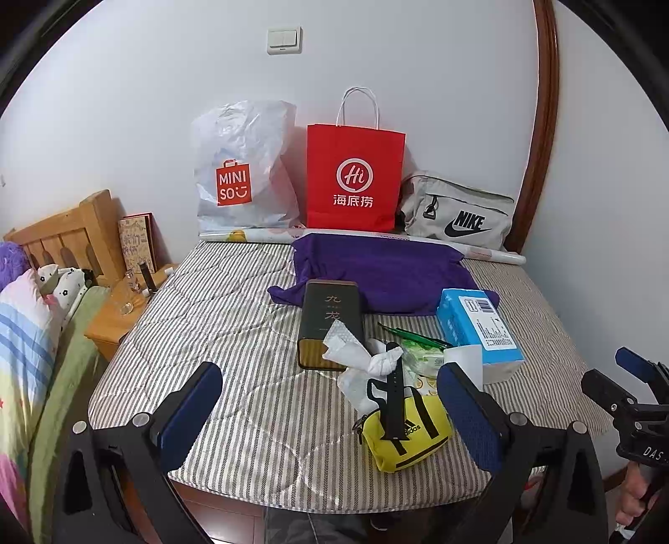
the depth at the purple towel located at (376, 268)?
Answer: 52.8 cm.
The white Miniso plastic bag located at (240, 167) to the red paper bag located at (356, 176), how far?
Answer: 26.6 cm.
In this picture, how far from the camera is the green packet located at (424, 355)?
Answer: 29.6 cm.
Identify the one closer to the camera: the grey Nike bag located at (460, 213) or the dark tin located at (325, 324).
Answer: The dark tin.
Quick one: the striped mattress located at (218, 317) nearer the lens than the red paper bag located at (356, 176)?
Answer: Yes.
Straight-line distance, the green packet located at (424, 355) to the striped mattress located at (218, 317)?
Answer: 31.9 cm.
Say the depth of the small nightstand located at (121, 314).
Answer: 58.2 cm.
